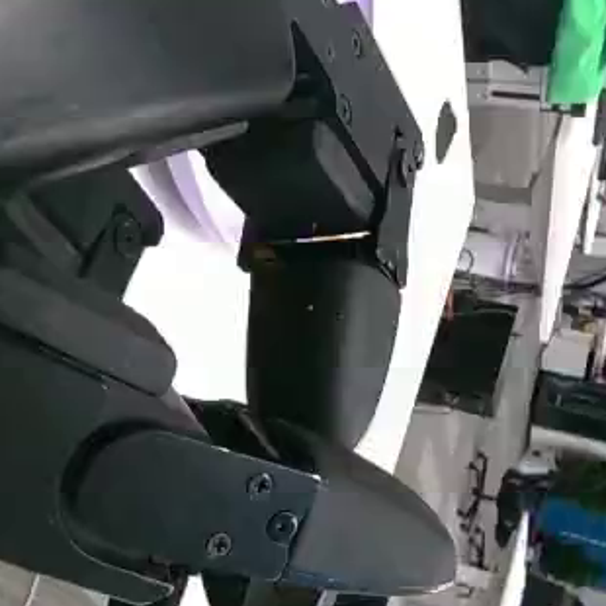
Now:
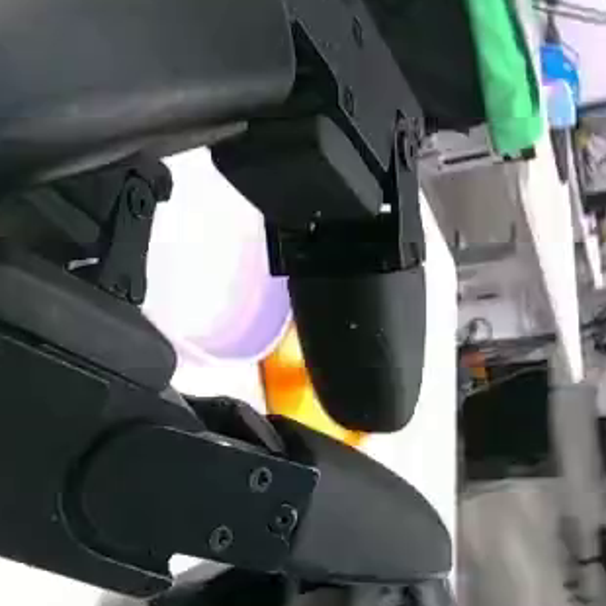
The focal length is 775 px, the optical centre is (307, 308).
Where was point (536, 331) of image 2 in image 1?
[516, 278]
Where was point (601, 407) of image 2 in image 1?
[545, 362]
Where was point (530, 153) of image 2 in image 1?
[580, 110]
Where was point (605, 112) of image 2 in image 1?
out of view
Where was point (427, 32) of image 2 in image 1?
out of view
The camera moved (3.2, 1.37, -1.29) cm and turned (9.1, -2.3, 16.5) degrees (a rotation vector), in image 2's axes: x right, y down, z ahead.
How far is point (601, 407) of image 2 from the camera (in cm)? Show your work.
Same point in image 1: (545, 362)
Lens distortion: small
Without the rotation = (545, 362) rotated by (-9.1, 2.3, -16.5) degrees = (607, 411)
Shift in x = 607 - 601 = 6 px, too small to triangulate
Estimated depth ≈ 545.0 cm
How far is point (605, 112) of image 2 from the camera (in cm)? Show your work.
Same point in image 1: out of view, so can't triangulate
Estimated depth ≈ 244.8 cm
